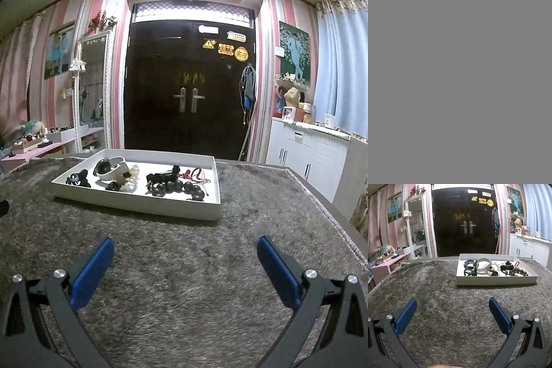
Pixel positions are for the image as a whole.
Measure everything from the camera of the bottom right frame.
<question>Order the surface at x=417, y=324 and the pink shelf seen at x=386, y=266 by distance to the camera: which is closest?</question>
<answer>the surface at x=417, y=324</answer>
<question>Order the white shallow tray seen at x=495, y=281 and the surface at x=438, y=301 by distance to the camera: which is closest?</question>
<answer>the surface at x=438, y=301</answer>
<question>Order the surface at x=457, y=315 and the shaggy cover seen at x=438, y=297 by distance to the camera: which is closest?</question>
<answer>the surface at x=457, y=315</answer>
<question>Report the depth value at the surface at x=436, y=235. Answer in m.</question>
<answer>approx. 1.693 meters</answer>
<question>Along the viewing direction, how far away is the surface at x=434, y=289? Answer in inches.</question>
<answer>approx. 10.1 inches</answer>
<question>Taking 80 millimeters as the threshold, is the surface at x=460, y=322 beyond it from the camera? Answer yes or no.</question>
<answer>yes</answer>
